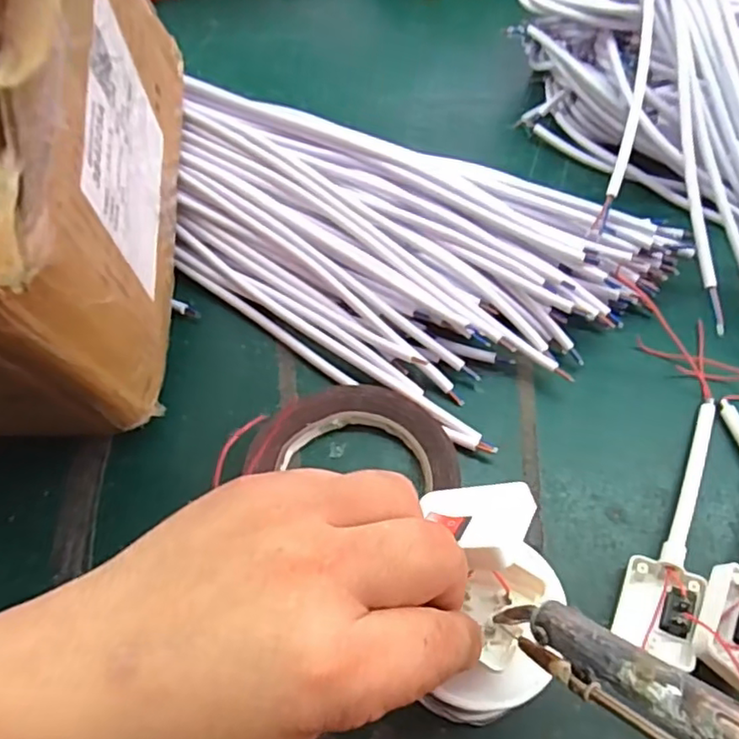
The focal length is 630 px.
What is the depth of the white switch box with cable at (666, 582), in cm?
32.1
